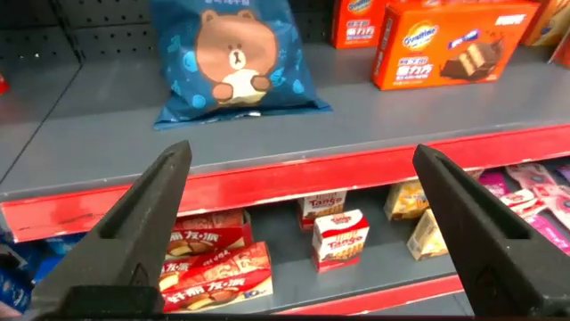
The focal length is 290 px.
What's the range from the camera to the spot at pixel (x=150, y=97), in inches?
15.4 in.
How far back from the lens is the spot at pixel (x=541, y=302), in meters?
0.063 m.
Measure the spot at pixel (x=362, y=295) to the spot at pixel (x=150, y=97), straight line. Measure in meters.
0.549 m.
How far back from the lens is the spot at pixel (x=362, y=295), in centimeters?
60.8 cm.
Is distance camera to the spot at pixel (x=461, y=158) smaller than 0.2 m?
Nope.
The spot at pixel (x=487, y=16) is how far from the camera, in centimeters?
33.7 cm.
